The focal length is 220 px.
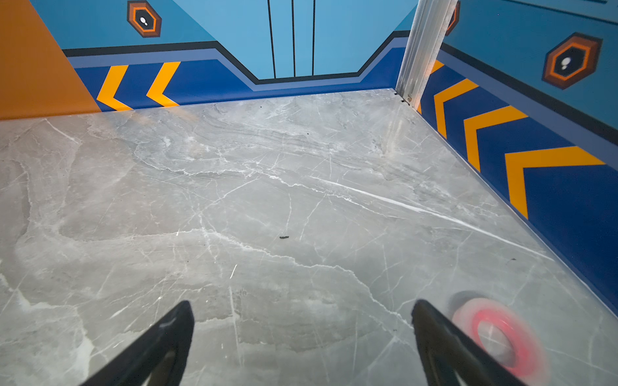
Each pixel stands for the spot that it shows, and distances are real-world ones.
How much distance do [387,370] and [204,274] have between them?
15.0 centimetres

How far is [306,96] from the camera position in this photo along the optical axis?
15.63 inches

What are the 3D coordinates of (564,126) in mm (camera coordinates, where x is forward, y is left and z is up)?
(230, -262, 63)

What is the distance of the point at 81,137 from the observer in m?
0.314

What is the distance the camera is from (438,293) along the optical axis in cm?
17.6

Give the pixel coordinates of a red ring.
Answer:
(496, 335)

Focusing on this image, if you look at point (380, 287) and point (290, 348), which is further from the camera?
point (380, 287)

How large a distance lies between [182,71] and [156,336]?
1.382 ft

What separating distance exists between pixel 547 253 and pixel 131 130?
20.20 inches

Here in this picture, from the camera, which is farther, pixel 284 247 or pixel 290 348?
pixel 284 247

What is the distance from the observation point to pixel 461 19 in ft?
1.073

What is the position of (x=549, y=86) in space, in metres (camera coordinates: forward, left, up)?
(0.238, -0.256, 0.106)

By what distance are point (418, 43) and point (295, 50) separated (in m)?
0.214

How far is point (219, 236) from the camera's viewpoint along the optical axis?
0.684 ft

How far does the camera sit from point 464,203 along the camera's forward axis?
0.774 feet

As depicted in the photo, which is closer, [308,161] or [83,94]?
[308,161]

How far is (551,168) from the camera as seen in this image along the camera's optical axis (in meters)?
0.246

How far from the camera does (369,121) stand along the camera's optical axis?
0.341 metres
